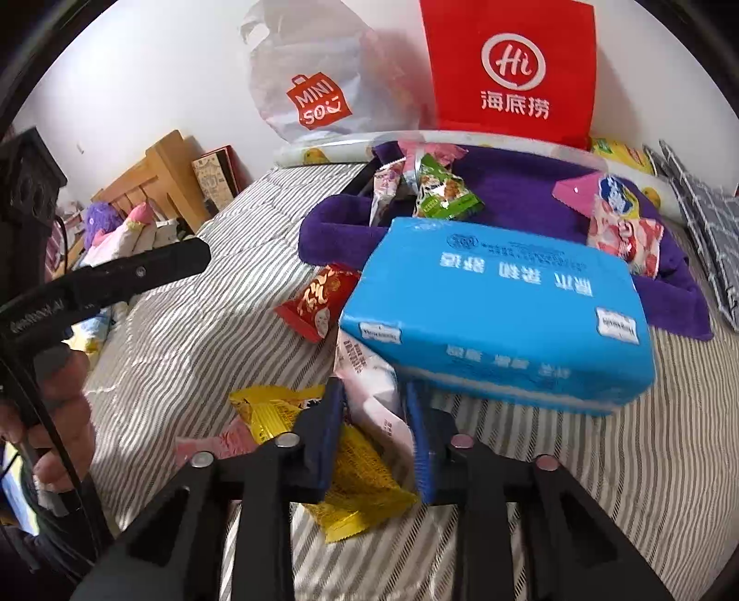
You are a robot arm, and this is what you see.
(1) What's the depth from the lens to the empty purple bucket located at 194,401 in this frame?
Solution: I can't tell, because I don't see any empty purple bucket.
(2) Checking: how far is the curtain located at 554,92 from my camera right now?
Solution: This image doesn't seem to have a curtain in it.
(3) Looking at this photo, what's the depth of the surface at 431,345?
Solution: about 11.6 cm
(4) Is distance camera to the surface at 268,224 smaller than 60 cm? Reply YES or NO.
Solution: YES
